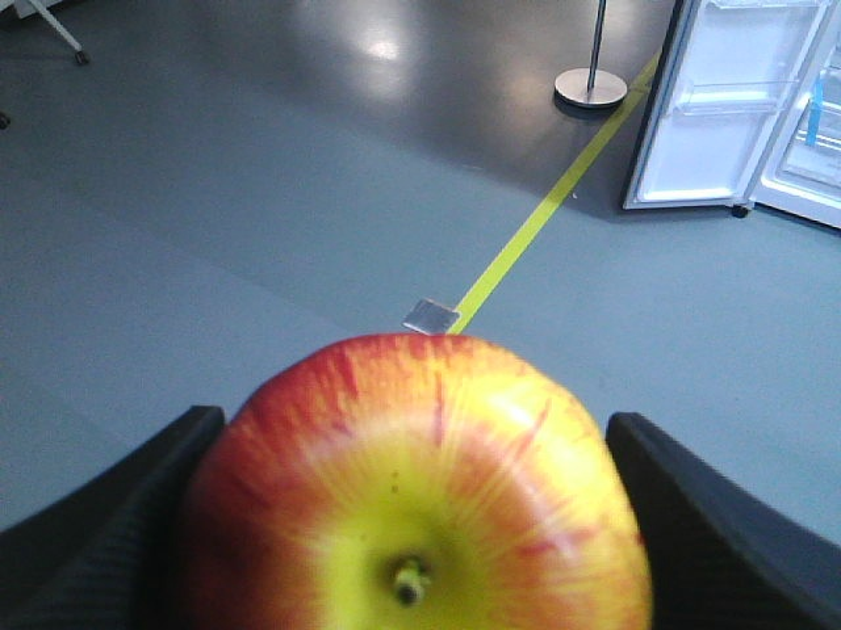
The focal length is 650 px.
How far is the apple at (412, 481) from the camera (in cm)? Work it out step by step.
Real size ≈ 6.3 cm
Opposite edges: (191, 481), (619, 481)
Apparent size = 619 - 191 = 428 px
Depth = focal length * real size / apparent size = 650 * 6.3 / 428 = 9.6 cm
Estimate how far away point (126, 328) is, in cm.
168.8
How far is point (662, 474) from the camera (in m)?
0.096
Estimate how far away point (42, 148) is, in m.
2.275
